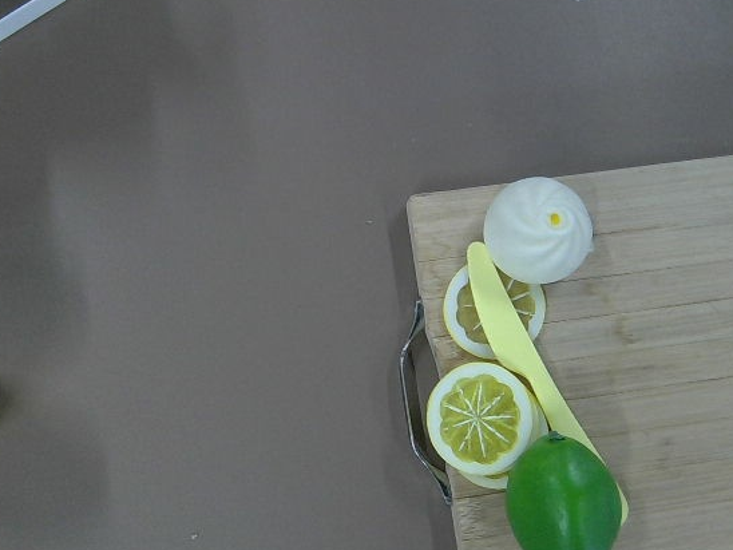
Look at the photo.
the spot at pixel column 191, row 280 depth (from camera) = 0.373 metres
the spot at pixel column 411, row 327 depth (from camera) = 0.372 metres
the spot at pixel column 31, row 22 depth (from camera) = 0.396 metres
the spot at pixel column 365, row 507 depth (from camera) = 0.355 metres
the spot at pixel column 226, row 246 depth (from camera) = 0.377 metres
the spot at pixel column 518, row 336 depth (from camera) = 0.349 metres
